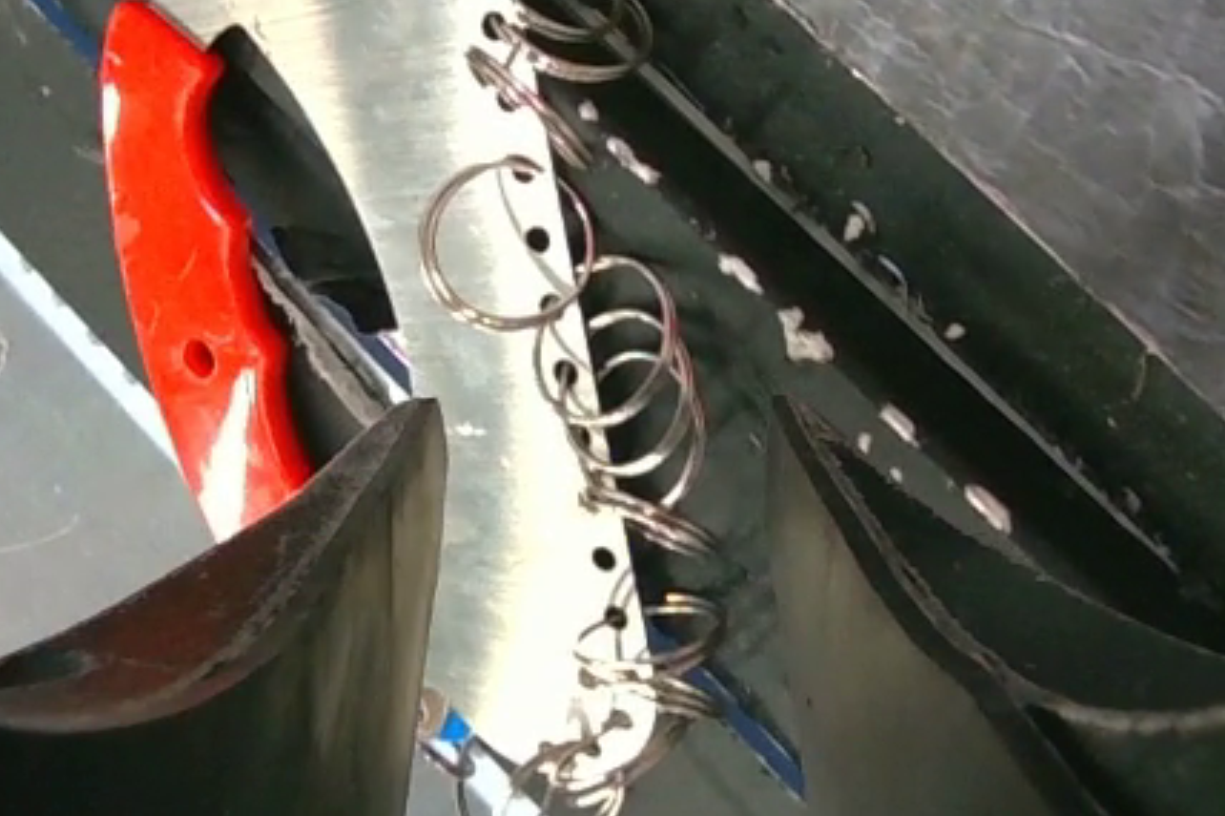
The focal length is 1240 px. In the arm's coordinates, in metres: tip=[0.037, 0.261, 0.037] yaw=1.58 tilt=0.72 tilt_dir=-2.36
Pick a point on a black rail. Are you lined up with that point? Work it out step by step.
Black rail: pixel (1014, 430)
Spot straight below the gripper: (691, 359)
Offset right in the picture ≈ 0.040 m
Offset up in the picture ≈ -0.009 m
Picture right, in the arm's axes = (cos(yaw), sin(yaw)) = (cos(1.58), sin(1.58)) = (-0.009, 1.000)
Picture up, in the arm's axes = (-sin(yaw), cos(yaw)) = (-1.000, -0.009)
Move = offset right × picture right + offset up × picture up = 0.040 × (-0.009, 1.000) + (-0.009) × (-1.000, -0.009) = (0.009, 0.040) m
New position = tip + move = (0.037, 0.261) + (0.009, 0.040) = (0.046, 0.301) m
Distance to move = √(0.009² + 0.040²) = 0.041 m
Lined up (within 0.02 m)? 0.041 ≥ 0.02, so no
